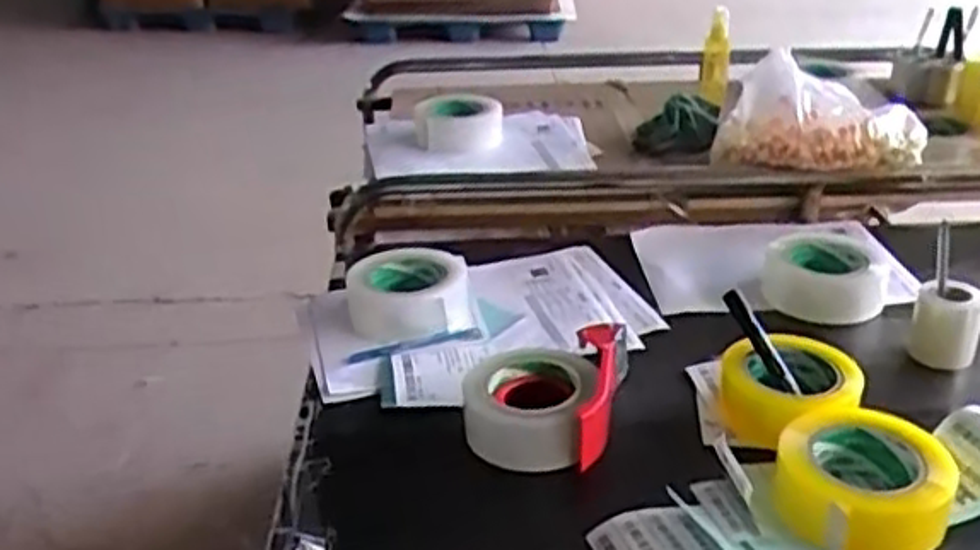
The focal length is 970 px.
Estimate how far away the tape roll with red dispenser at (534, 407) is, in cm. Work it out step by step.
Endpoints: (463, 380), (622, 380)
Actual size ≈ 13.7 cm
Size in pixels = 622 − 463 = 159 px
Depth = focal length × actual size / size in pixels = 970 × 13.7 / 159 = 83.6 cm
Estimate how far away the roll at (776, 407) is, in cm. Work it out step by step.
Endpoints: (717, 391), (864, 391)
Actual size ≈ 12.6 cm
Size in pixels = 864 − 717 = 147 px
Depth = focal length × actual size / size in pixels = 970 × 12.6 / 147 = 83.1 cm
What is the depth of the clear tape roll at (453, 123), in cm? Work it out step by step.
Endpoints: (414, 122), (502, 122)
Actual size ≈ 11.5 cm
Size in pixels = 502 − 414 = 88 px
Depth = focal length × actual size / size in pixels = 970 × 11.5 / 88 = 126.8 cm
